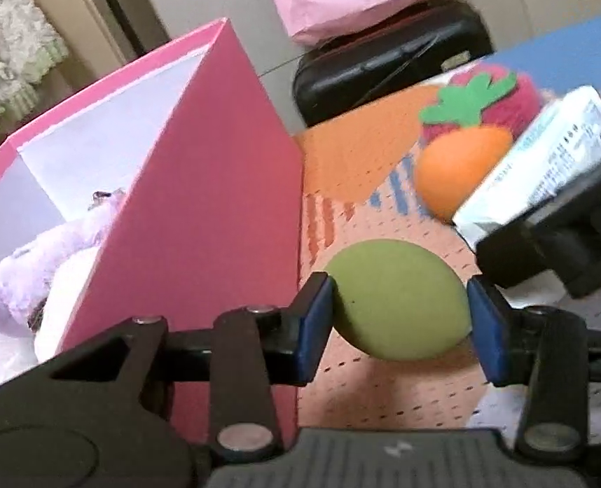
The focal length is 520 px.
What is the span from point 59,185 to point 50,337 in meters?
0.219

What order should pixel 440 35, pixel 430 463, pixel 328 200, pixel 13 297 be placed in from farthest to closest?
pixel 440 35 → pixel 328 200 → pixel 13 297 → pixel 430 463

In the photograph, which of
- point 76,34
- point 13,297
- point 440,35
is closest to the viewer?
point 13,297

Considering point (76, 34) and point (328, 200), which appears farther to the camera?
point (76, 34)

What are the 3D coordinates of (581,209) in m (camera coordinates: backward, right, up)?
(-0.099, 0.059, 0.006)

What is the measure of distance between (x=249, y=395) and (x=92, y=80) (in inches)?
49.02

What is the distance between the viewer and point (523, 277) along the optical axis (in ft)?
0.489

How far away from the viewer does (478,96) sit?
0.805 feet

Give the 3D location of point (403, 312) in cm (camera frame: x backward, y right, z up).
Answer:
(-15.9, 3.1, -2.1)

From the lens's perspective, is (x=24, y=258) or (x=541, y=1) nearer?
(x=24, y=258)

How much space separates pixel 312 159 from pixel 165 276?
210mm

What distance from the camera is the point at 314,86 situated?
84.7cm

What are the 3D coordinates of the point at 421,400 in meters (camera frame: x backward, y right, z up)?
(-0.184, 0.042, -0.059)

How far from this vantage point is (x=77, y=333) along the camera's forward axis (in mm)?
114

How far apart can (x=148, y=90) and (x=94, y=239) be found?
0.131m

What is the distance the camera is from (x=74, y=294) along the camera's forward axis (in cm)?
19.1

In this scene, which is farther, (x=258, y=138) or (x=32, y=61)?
(x=32, y=61)

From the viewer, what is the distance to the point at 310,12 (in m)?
0.822

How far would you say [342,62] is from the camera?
83.9cm

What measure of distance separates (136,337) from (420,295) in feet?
0.294

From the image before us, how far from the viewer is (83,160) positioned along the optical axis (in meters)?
0.361

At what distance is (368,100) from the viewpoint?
2.756 ft

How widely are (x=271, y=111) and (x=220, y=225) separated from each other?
0.141m
